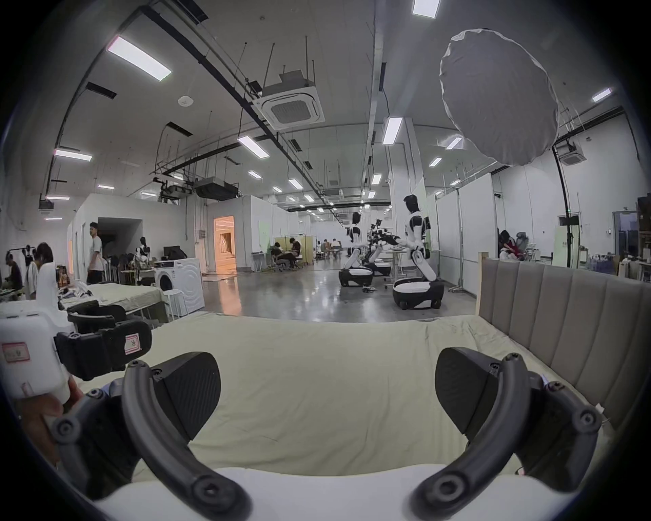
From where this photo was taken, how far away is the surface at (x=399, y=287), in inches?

99.4 inches, roughly.

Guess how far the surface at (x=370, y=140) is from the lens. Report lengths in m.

5.415 meters or so.

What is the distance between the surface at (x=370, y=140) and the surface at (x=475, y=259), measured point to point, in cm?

500.5 centimeters

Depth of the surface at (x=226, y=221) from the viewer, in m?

It's 7.725 meters away.

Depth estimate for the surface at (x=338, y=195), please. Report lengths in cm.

I'd estimate 863.4 centimeters.

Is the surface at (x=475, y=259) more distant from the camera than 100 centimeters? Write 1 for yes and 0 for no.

1

